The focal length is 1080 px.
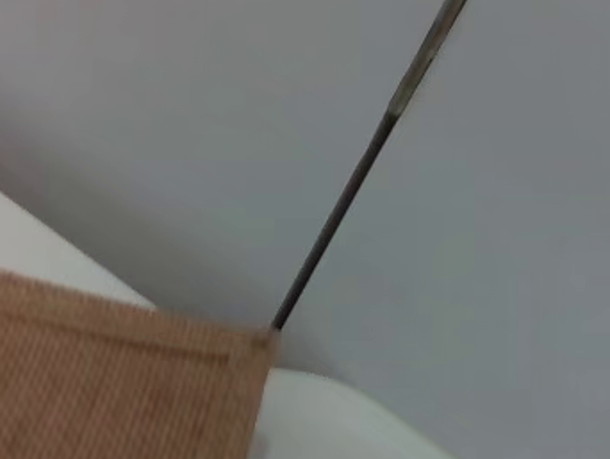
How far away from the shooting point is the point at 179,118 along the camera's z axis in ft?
1.220

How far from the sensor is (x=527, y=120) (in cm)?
30.5

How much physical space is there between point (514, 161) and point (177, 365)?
0.450ft

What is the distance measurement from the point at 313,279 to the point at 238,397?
0.159 ft

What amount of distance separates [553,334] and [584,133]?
7.2cm

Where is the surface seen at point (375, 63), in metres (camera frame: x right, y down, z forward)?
(0.021, -0.049, 0.319)

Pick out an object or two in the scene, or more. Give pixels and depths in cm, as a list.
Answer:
- thin dark rod (407, 88): 31.8 cm

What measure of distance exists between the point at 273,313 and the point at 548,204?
12.0 cm

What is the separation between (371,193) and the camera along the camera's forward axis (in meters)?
0.346

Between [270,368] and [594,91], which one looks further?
[270,368]

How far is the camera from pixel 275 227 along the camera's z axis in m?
0.374

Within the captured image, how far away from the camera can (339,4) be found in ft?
1.032

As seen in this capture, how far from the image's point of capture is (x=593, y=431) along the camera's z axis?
0.352 meters

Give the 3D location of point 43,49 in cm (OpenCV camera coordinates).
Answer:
(-9.5, -6.5, 39.0)

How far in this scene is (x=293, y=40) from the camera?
0.329 meters

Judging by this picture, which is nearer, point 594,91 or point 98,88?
point 594,91

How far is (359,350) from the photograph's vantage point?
38.4 cm
